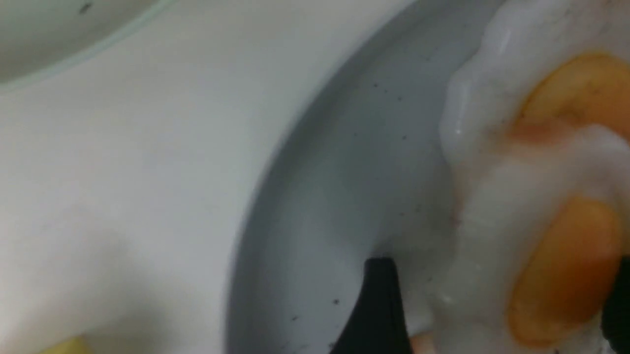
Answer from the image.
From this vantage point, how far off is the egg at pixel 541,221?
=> 12.8 centimeters
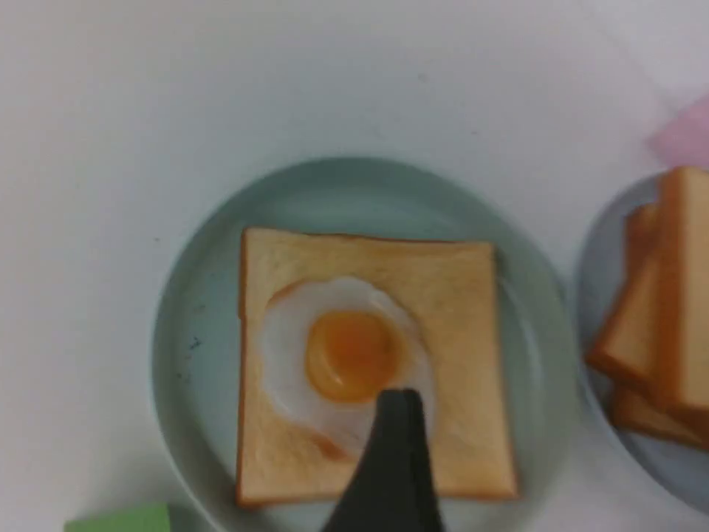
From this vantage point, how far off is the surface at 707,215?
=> 31.4 centimeters
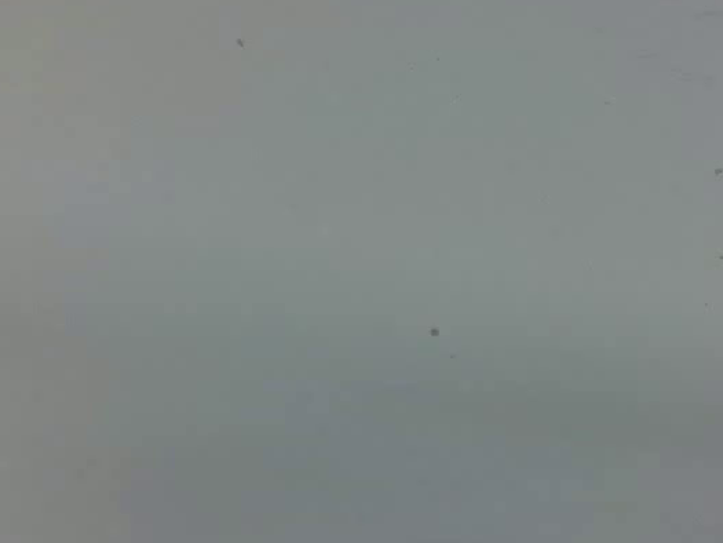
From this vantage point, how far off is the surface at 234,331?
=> 29.6 centimeters
